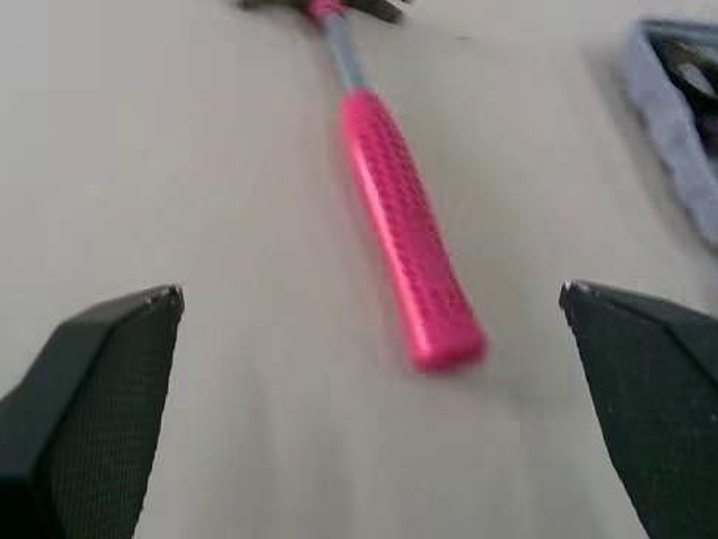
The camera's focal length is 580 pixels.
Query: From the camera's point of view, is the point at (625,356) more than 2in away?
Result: yep
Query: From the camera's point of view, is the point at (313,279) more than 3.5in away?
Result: yep
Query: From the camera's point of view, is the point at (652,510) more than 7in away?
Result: nope
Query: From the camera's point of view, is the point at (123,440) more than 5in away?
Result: nope
